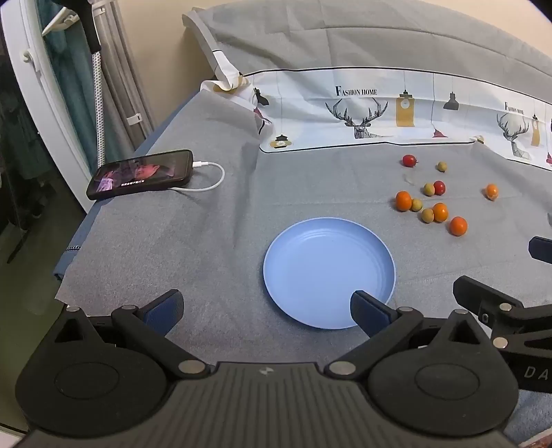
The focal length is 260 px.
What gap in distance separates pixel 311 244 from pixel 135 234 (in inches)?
10.49

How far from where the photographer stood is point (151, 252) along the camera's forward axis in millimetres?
260

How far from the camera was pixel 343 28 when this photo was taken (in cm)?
51.3

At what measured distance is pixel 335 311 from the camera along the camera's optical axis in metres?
0.34

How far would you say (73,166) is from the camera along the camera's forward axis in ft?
2.57

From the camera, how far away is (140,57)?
29.27 inches

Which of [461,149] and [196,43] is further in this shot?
[196,43]

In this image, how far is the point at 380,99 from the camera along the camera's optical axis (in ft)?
2.04

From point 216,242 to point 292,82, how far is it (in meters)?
0.52

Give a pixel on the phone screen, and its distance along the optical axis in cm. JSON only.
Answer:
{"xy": [139, 174], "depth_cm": 32.1}

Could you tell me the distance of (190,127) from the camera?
0.42 m

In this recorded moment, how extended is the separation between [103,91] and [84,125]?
16.0cm

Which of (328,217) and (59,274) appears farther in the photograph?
(328,217)

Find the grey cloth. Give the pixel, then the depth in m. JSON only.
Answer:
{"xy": [207, 241], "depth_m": 0.340}

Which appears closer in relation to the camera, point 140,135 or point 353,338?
point 353,338

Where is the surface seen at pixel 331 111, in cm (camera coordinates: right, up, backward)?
(17.8, 34.3, -66.7)

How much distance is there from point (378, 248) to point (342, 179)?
213 millimetres

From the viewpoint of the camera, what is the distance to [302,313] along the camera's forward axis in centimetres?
33.6

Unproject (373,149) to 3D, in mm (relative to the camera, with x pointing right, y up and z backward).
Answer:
(269, 210, -599)

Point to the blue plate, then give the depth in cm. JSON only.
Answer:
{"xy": [329, 272], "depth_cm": 37.9}
